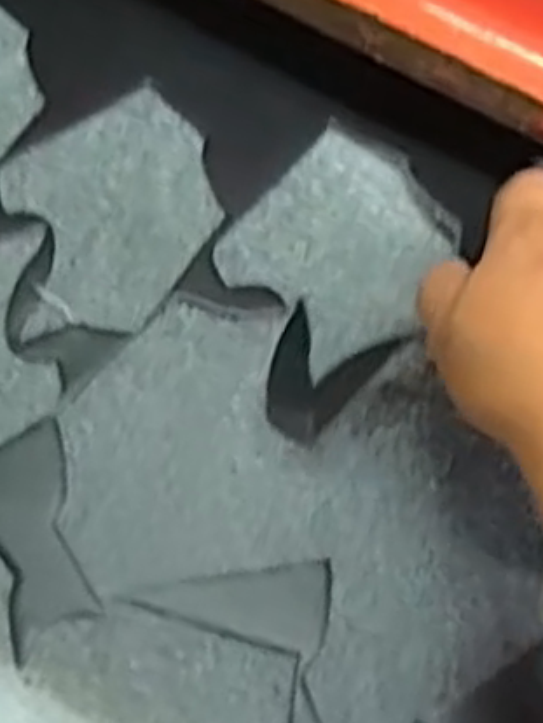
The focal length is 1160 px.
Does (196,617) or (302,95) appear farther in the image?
(302,95)

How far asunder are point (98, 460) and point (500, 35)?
9.80 inches

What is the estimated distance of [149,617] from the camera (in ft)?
1.426

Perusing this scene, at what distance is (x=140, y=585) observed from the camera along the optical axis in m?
0.440

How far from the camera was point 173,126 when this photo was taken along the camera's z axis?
55.1 centimetres

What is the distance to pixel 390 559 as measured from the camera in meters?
0.458

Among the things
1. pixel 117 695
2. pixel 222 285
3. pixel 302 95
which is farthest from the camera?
pixel 302 95

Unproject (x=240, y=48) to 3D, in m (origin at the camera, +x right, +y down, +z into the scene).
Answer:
(-0.016, -0.158, 0.586)

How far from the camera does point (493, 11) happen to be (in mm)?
499

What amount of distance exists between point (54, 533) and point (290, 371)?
0.390 feet

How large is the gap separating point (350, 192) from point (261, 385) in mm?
111

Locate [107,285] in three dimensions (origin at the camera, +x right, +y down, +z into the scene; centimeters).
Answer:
(-7.2, -3.3, 50.3)

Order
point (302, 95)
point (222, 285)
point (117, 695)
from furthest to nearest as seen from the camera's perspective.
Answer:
point (302, 95) > point (222, 285) > point (117, 695)

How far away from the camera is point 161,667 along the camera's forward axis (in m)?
0.426

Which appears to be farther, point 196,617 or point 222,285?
point 222,285

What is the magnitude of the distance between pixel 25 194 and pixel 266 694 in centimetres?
24.5

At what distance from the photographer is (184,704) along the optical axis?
421mm

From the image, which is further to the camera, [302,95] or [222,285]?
[302,95]

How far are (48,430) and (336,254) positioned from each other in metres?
0.153

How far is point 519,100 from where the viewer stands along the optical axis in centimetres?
50.4

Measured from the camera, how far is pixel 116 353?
1.606 ft

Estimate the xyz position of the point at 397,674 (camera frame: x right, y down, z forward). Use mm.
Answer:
(46, 116, 435)

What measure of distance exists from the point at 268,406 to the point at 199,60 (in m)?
0.197
